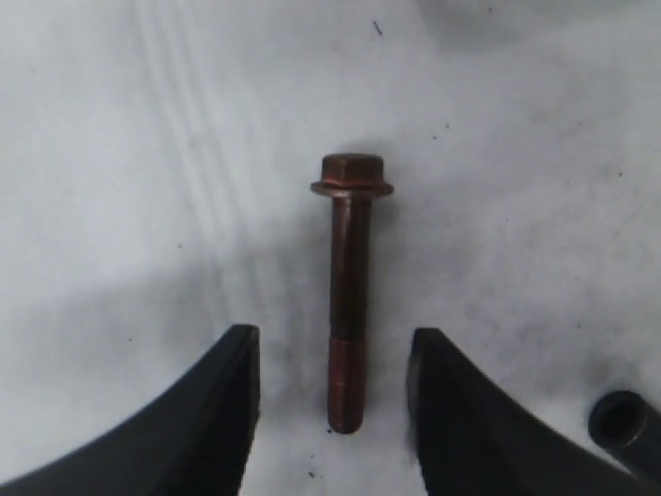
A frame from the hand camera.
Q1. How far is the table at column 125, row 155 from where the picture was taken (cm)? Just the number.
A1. 12.6

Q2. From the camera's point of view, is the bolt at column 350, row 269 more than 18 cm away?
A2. no

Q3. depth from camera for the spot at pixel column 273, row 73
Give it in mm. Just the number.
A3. 125

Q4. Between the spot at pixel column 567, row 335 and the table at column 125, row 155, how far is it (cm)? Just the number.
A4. 12.5

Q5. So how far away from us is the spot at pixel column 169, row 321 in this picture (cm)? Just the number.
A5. 13.2

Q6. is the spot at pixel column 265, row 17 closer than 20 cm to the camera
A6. yes

